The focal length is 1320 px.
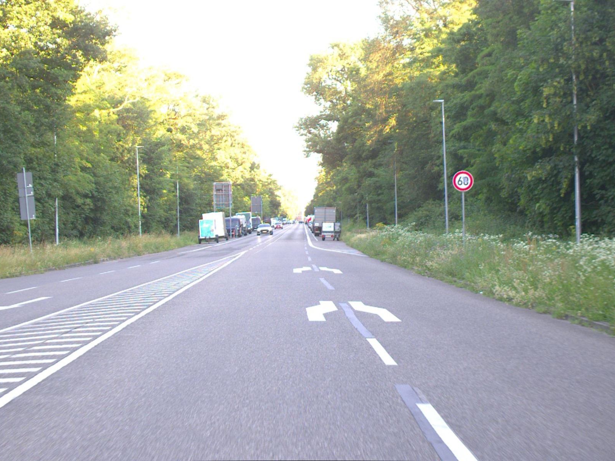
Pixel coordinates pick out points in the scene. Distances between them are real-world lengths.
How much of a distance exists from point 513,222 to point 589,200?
1853 centimetres

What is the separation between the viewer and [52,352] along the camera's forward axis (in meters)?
16.1

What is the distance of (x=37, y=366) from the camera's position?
47.3 ft

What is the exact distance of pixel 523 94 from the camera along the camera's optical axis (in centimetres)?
5024

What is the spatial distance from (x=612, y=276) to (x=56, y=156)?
2299 inches

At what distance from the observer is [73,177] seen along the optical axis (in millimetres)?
73928

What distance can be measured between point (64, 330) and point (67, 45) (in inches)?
1793

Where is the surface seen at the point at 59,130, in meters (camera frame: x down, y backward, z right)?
(-4.79, -63.10, -11.91)

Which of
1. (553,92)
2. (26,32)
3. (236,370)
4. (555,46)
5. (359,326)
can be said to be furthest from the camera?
(26,32)

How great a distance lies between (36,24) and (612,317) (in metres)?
44.2

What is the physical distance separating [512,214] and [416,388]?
5143 cm

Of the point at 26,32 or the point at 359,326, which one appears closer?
the point at 359,326

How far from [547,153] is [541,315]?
80.4ft

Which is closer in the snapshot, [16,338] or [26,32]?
[16,338]

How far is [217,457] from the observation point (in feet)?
28.9

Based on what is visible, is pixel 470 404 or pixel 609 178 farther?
pixel 609 178

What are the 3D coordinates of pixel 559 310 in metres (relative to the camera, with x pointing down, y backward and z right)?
(1.33, -22.09, 4.22)

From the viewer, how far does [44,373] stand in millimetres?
13742

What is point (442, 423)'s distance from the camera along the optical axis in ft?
34.6

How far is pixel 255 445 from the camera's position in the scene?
30.6 ft

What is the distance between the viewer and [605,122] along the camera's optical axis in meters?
40.7

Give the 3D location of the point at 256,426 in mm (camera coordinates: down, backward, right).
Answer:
(1503, -10173, -397)

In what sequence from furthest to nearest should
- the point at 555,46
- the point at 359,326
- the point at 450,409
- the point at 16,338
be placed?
the point at 555,46, the point at 359,326, the point at 16,338, the point at 450,409
